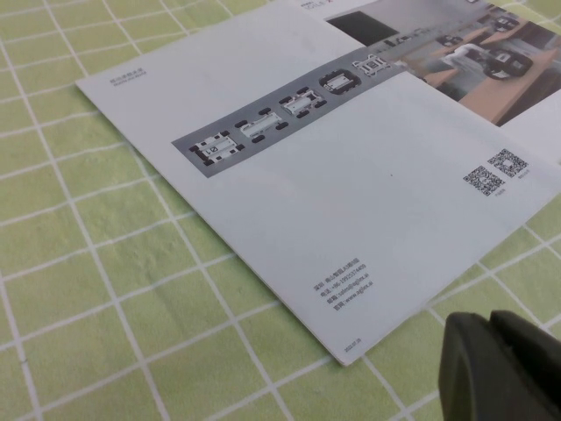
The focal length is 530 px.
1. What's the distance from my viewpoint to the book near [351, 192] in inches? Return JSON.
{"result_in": 13.5}
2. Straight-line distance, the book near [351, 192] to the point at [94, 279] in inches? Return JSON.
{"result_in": 6.5}
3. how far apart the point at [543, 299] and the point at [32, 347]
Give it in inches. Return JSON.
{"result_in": 10.6}
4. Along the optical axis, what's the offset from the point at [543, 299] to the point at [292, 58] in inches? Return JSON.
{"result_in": 6.0}
